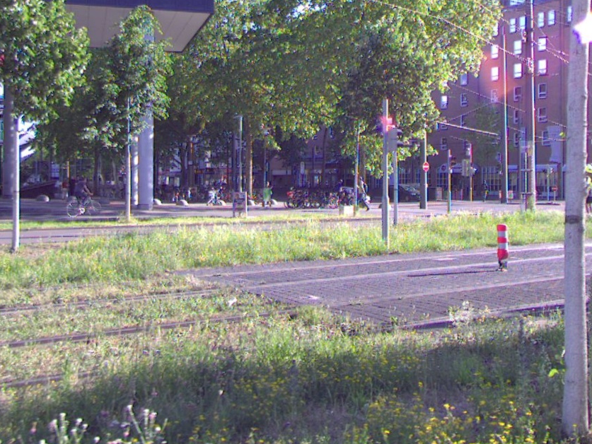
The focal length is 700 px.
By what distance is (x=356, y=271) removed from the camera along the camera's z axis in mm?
11992

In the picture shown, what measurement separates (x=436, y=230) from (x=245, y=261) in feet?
27.9

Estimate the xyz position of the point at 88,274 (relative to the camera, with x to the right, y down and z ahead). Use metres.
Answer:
(-3.48, 0.84, 11.63)

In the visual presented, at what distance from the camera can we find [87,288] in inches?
400

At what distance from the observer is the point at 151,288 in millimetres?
10147

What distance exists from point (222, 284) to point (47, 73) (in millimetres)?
6665

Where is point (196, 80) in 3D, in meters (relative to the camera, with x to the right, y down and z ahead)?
(-7.25, -9.88, 49.62)

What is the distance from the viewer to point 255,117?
147 ft

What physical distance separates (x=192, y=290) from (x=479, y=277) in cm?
465

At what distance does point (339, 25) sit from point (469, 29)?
30.3 feet

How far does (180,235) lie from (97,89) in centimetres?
1278

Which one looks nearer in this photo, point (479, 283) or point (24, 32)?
point (479, 283)

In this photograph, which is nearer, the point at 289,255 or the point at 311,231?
the point at 289,255

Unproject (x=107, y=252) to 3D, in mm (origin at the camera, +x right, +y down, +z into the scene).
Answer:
(-3528, 550, 12990)

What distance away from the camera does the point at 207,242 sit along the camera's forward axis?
1488cm

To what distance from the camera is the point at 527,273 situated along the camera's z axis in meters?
12.3

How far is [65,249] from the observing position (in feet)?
40.7

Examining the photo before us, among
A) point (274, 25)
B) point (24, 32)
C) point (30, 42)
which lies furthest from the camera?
point (274, 25)

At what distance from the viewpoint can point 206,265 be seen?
12882mm

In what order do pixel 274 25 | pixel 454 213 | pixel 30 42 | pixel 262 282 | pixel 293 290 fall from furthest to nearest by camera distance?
pixel 274 25 > pixel 454 213 > pixel 30 42 > pixel 262 282 > pixel 293 290

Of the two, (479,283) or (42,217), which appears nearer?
(479,283)

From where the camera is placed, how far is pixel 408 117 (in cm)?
2062

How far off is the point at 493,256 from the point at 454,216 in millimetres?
10263
